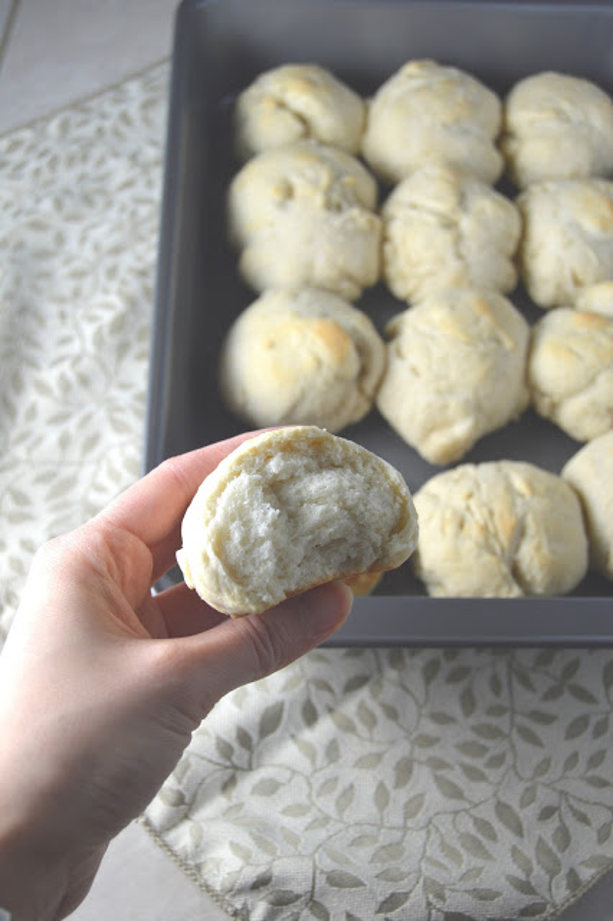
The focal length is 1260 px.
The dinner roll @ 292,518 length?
about 2.6 in
